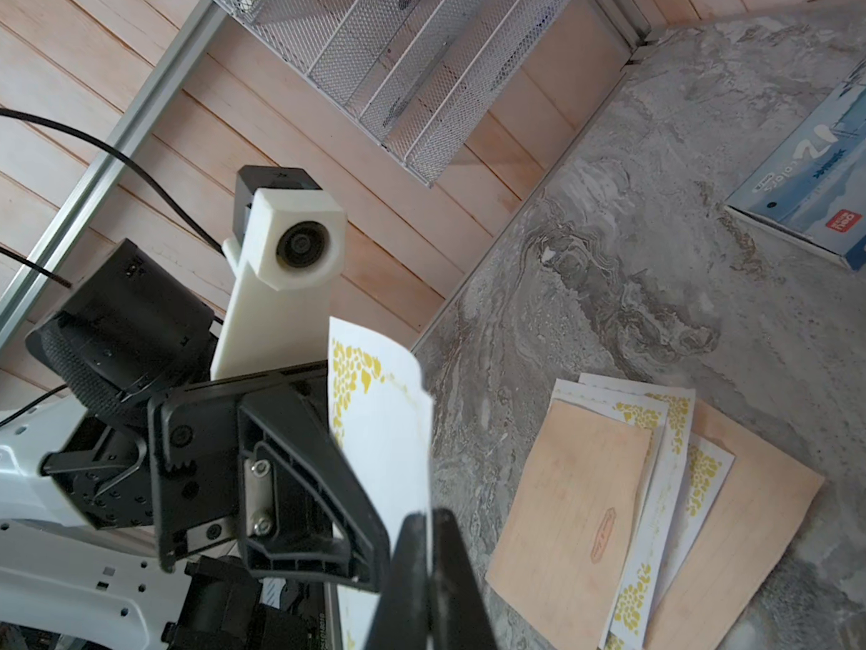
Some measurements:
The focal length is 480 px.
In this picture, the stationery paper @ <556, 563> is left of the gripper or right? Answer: Pretty sure it's right.
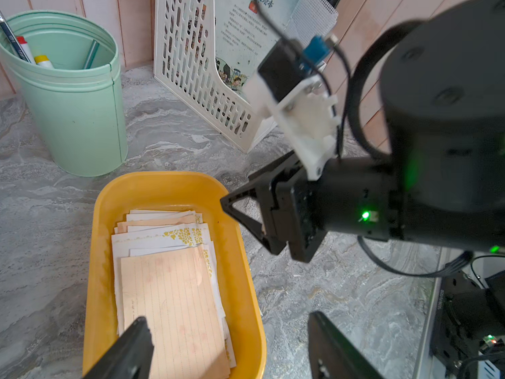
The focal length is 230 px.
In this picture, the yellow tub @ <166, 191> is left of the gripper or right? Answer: Pretty sure it's left.
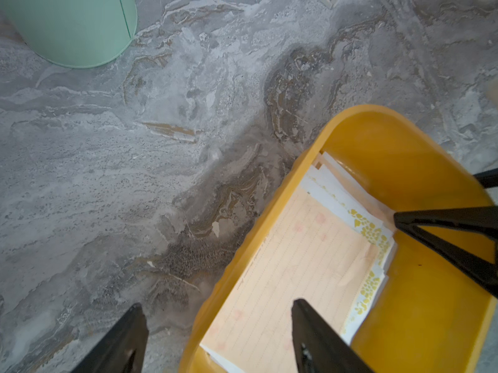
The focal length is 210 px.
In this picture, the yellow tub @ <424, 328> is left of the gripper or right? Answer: Pretty sure it's right.
